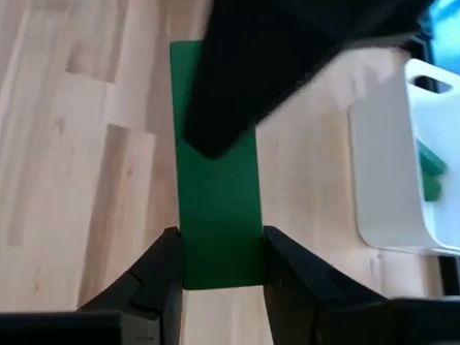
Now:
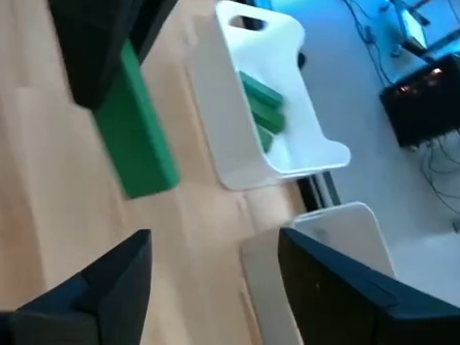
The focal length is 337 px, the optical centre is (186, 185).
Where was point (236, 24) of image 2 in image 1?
[413, 82]
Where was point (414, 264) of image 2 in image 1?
out of view
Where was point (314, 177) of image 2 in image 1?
out of view
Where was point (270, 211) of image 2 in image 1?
[403, 279]
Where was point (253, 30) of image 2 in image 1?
[430, 91]
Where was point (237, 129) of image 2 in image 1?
[397, 188]
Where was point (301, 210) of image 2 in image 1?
[438, 289]
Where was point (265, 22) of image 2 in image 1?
[449, 85]
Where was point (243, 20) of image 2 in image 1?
[422, 79]
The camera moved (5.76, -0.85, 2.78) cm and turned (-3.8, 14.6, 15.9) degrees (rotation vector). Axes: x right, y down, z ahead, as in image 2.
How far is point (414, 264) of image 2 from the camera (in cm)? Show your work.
Match in image 1: out of view, so can't triangulate
Depth ~ 202.8 cm
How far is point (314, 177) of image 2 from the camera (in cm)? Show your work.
Match in image 1: out of view, so can't triangulate
Depth ~ 43.9 cm
